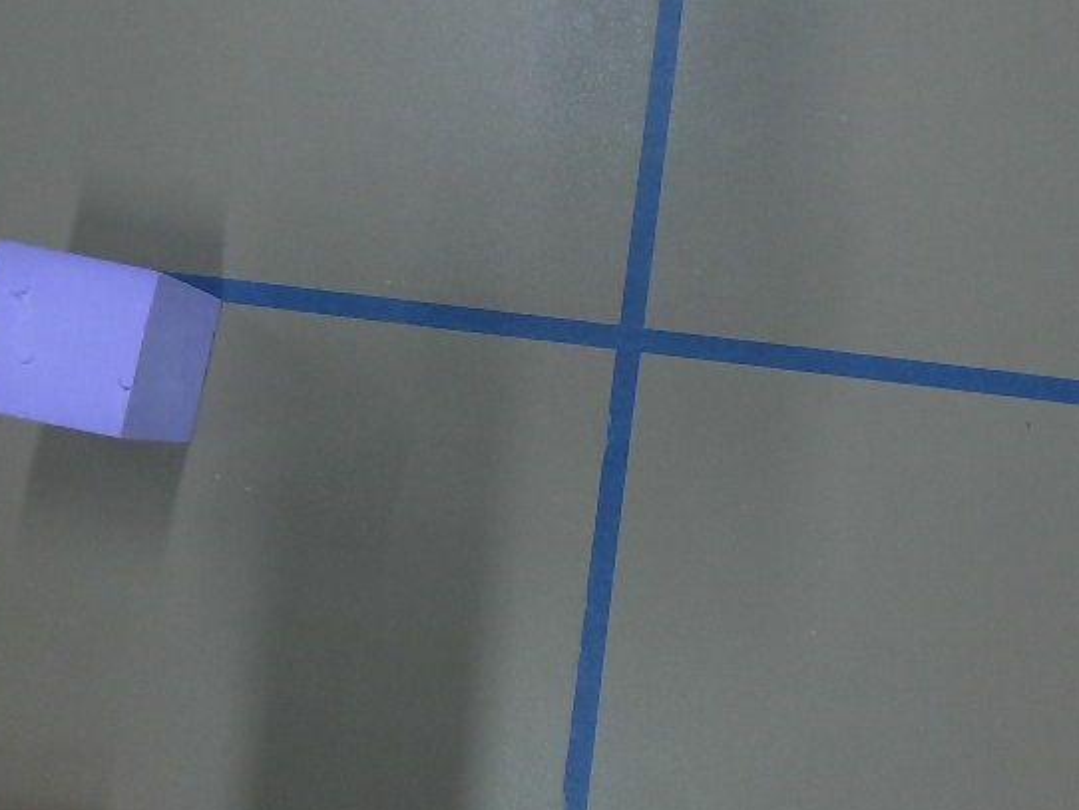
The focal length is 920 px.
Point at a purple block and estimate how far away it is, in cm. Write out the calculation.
Location: (90, 345)
Endpoints: (71, 426), (107, 261)
Size in the image = sqrt((107 - 71)^2 + (426 - 261)^2) = 169 px
True size ≈ 5.9 cm
Depth = focal length * true size / size in the image = 920 * 5.9 / 169 = 32.1 cm
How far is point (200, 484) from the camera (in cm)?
37.5
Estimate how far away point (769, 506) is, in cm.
37.2
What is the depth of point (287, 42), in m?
0.395
